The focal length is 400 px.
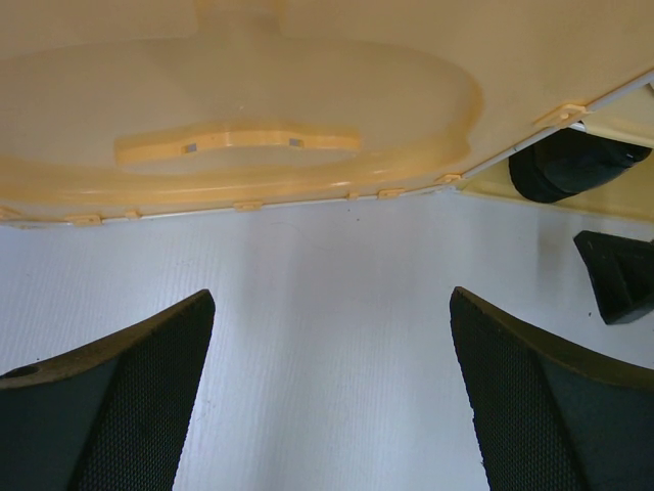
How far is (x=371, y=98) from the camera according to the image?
18.4cm

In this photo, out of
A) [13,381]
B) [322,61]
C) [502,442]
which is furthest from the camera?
[322,61]

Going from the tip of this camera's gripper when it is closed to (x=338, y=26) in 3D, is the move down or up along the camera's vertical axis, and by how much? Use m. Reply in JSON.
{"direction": "up", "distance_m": 0.088}

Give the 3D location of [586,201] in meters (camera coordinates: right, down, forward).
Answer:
(0.266, -0.049, 0.417)

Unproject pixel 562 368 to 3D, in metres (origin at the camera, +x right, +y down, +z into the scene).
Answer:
(0.041, 0.022, 0.072)

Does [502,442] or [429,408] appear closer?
[502,442]

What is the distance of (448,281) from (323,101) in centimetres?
24.8

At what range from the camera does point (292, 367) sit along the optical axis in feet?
1.124

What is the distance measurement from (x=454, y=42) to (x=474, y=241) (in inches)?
10.80

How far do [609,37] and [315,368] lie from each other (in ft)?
0.969

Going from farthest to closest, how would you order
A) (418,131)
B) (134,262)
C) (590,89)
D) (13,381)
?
(134,262)
(418,131)
(590,89)
(13,381)

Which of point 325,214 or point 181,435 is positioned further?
point 325,214

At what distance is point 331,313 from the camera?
0.354 meters

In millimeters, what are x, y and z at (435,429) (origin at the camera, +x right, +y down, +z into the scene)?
(94, 165, 361)

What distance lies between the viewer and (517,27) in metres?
0.132

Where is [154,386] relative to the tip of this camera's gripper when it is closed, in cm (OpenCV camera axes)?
(-4.6, 1.8, -4.4)

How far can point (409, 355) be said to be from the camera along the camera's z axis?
364 mm

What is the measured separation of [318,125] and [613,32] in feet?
0.420

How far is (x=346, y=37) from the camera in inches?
5.19

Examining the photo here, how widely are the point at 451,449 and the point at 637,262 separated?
0.220 metres

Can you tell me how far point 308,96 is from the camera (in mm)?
175

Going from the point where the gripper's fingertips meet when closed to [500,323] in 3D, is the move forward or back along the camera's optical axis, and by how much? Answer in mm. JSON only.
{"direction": "back", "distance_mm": 47}

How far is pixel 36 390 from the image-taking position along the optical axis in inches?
2.65

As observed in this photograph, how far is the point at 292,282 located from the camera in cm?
35.0

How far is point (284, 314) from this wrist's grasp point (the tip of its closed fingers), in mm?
205

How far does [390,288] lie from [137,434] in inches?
11.36

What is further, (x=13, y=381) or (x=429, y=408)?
(x=429, y=408)
